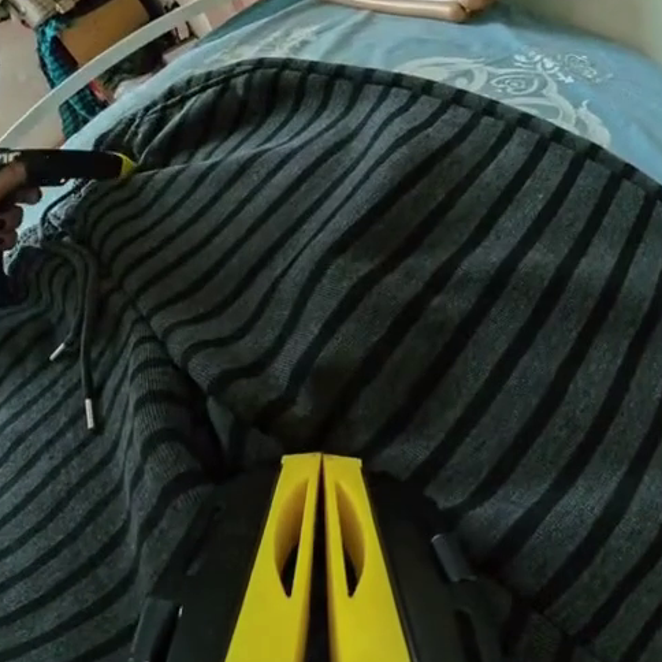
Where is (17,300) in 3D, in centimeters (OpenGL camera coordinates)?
(-24.5, 4.6, -25.4)

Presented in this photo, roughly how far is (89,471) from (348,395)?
141 millimetres

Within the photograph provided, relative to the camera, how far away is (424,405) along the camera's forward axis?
13.9cm

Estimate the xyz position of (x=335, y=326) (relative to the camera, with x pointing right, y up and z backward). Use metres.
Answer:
(0.002, 0.002, -0.157)

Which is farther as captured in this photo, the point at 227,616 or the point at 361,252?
the point at 361,252

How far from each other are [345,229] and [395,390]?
0.263 feet

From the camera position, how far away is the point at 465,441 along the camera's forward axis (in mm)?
130

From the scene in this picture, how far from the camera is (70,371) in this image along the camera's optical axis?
0.685ft

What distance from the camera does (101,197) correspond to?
0.255 metres

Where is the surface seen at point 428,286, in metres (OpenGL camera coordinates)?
(0.040, 0.020, -0.160)

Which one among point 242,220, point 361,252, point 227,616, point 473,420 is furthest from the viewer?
point 242,220

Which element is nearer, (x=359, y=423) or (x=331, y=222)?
(x=359, y=423)

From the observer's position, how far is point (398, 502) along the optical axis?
9.0 cm

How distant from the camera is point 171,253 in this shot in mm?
213

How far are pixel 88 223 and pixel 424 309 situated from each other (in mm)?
237

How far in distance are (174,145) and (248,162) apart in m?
0.105

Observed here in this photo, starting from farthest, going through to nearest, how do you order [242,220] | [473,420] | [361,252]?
[242,220] → [361,252] → [473,420]

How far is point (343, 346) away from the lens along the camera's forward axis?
15.3cm

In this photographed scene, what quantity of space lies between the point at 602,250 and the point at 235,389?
17.1cm

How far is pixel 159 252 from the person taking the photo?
0.215m

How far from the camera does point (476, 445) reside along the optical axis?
0.418 feet

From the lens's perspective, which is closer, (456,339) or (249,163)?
(456,339)
